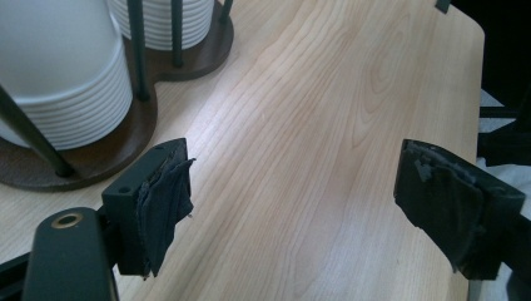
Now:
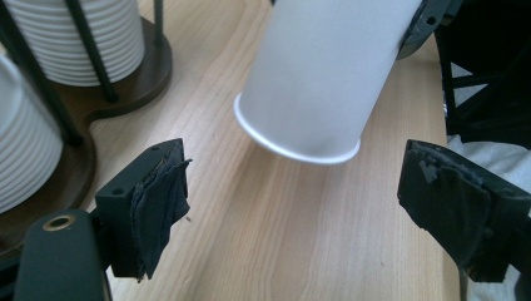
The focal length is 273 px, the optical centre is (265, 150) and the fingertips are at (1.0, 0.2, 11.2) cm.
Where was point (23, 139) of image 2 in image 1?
[112, 85]
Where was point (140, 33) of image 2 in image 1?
[212, 9]
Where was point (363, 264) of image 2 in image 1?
[381, 257]
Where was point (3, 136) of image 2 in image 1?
[99, 80]
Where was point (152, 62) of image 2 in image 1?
[215, 36]
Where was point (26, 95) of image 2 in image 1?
[122, 47]
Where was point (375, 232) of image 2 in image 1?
[395, 232]
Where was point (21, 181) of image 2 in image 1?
[98, 123]
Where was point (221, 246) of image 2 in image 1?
[255, 217]
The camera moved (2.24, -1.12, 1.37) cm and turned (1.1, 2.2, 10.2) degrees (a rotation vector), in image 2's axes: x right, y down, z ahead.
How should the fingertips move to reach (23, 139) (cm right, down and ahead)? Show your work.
Match in image 1: (112, 85)
Lens distortion: small
With the camera's turn undone = (112, 85) rotated by (-1.1, -2.2, -10.2) degrees = (90, 119)
Parallax in x = 90 − 23 = 67 px
Pixels from centre = 90 − 265 = -175 px
Depth = (focal length × move right − pixels from centre × move ahead) / parallax = (273 × 2.24 − (-175) × 1.37) / 67 = (611.52 − (-239.75)) / 67 = 851.27 / 67 = 12.7 cm
Right of the camera = (x − centre x) × depth / focal length = (23 − 265) × 12.7 / 273 = -11.3 cm
Down from the camera = (y − centre y) × depth / focal length = (139 − 150) × 12.7 / 273 = -0.5 cm
From the fingertips = (right, down, depth) − fingertips = (-11.3, -0.5, 12.7) − (1.0, 0.2, 11.2) = (-12.3, -0.7, 1.5) cm
If I closed now, would that point be between the fingertips? no
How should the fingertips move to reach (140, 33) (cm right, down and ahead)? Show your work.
Match in image 1: (212, 9)
Lens distortion: small
With the camera's turn undone = (212, 9) rotated by (-1.1, -2.2, -10.2) degrees = (178, 27)
Parallax in x = 178 − 140 = 38 px
Pixels from centre = 178 − 265 = -87 px
Depth = (focal length × move right − pixels from centre × move ahead) / parallax = (273 × 2.24 − (-87) × 1.37) / 38 = (611.52 − (-119.19)) / 38 = 730.71 / 38 = 19.2 cm
Right of the camera = (x − centre x) × depth / focal length = (140 − 265) × 19.2 / 273 = -8.8 cm
Down from the camera = (y − centre y) × depth / focal length = (33 − 150) × 19.2 / 273 = -8.2 cm
From the fingertips = (right, down, depth) − fingertips = (-8.8, -8.2, 19.2) − (1.0, 0.2, 11.2) = (-9.8, -8.4, 8.0) cm
If I closed now, would that point be between the fingertips? no
